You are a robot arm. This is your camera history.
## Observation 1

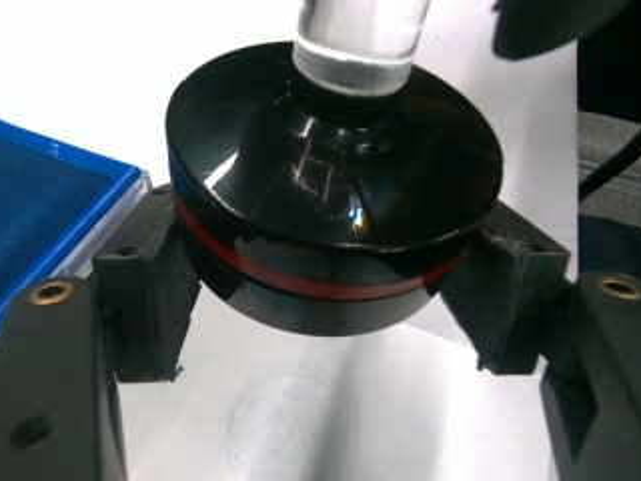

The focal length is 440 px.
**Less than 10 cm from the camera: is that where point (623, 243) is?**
nope

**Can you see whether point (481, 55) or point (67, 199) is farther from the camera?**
point (481, 55)

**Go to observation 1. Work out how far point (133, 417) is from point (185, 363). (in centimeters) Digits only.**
2.2

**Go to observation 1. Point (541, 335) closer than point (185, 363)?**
yep

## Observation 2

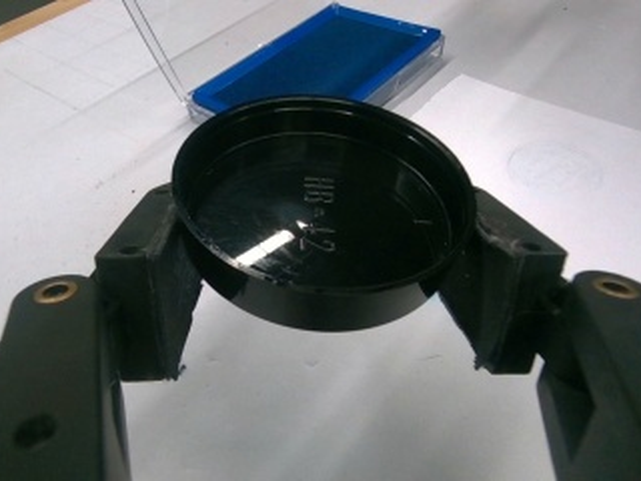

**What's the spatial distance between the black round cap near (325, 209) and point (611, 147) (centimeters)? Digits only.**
18.0

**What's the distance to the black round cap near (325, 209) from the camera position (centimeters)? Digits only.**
10.5

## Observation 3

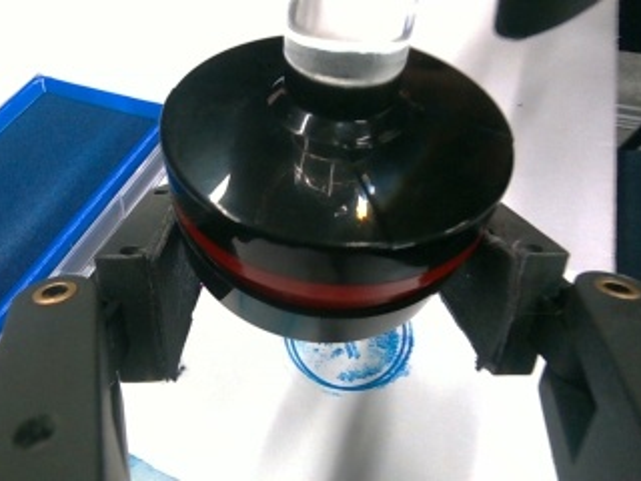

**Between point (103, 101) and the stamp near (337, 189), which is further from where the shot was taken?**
point (103, 101)

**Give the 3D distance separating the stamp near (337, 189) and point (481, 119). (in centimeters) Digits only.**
2.8

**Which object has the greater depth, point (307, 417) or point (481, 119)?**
point (307, 417)

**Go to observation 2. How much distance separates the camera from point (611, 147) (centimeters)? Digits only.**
21.6

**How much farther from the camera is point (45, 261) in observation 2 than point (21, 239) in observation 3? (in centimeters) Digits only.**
4.0

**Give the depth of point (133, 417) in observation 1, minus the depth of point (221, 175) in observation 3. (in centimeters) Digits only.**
6.9

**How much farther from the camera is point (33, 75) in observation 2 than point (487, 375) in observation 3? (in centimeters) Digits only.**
17.3

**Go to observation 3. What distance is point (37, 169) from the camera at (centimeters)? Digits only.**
17.0

